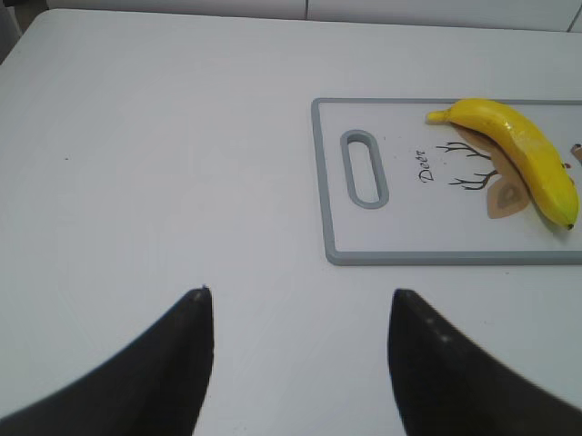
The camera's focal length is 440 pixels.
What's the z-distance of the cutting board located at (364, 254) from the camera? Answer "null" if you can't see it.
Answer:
approximately 39.3 centimetres
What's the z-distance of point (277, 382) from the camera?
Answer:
approximately 32.4 centimetres
